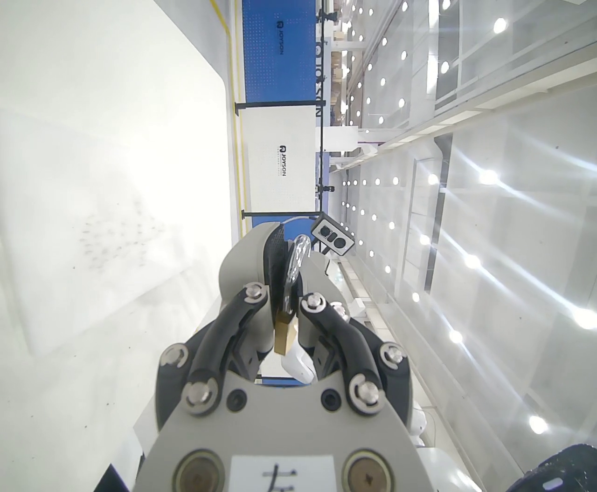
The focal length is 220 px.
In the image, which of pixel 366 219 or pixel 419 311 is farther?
pixel 366 219

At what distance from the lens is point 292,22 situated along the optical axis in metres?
2.551

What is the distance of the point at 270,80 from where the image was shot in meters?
2.777

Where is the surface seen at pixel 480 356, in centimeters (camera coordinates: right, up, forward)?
(475.4, -274.8, 527.5)

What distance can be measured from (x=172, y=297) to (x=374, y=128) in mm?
9124

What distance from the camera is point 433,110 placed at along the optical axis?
5.808m

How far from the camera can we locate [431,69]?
5528mm

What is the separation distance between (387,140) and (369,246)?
158.06 inches

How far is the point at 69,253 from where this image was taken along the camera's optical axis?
20.4cm

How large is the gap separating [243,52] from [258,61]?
0.212m

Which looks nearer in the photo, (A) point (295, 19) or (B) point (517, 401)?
(A) point (295, 19)

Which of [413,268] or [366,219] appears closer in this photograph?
[413,268]

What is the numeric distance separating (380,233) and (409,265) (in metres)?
1.768

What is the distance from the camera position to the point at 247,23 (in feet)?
8.451

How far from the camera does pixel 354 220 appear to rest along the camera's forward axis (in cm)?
983.6

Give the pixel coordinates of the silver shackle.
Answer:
(297, 255)

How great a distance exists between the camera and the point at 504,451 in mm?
4499

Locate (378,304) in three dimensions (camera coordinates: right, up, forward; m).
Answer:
(3.407, -2.263, 8.580)
